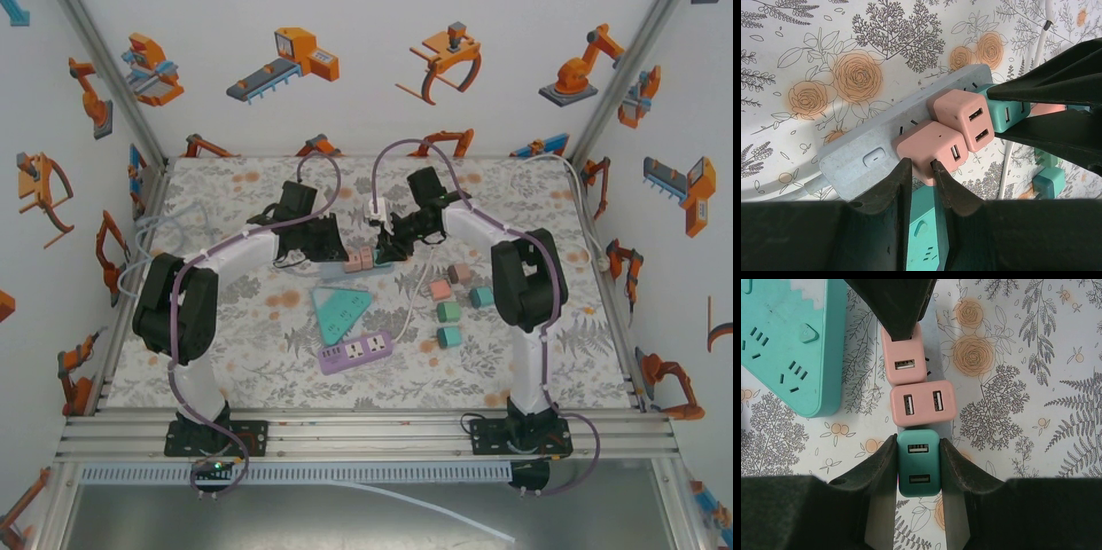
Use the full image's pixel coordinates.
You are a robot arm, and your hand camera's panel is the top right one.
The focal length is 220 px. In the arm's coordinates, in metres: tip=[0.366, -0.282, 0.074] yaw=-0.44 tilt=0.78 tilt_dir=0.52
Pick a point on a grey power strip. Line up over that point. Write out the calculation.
Grey power strip: pixel (868, 148)
Going straight down, the gripper lands at: (921, 163)
Offset right in the picture ≈ -0.025 m
Offset up in the picture ≈ 0.004 m
Picture right, in the arm's axes = (cos(yaw), sin(yaw)) = (cos(-0.44), sin(-0.44)) = (0.905, -0.426)
Picture up, in the arm's axes = (-sin(yaw), cos(yaw)) = (0.426, 0.905)
Move = offset right × picture right + offset up × picture up = -0.025 × (0.905, -0.426) + 0.004 × (0.426, 0.905) = (-0.021, 0.014) m
Goal = tip + move = (0.366, -0.282) + (-0.021, 0.014) = (0.345, -0.268) m
Length of the move = √((-0.021)² + 0.014²) = 0.025 m
Lined up before moving (within 0.02 m)? 0.025 ≥ 0.02, so no
